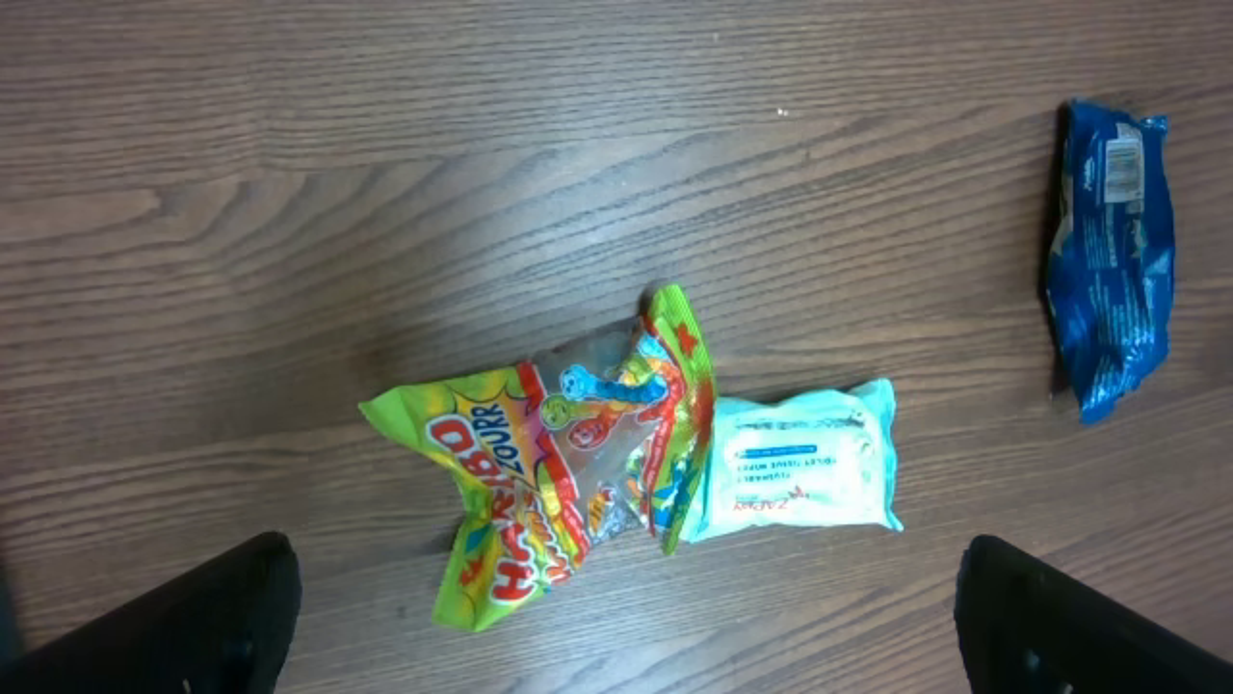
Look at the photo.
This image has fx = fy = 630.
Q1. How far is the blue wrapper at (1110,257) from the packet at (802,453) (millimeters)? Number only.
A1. 218

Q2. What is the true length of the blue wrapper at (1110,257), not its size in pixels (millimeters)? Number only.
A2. 178

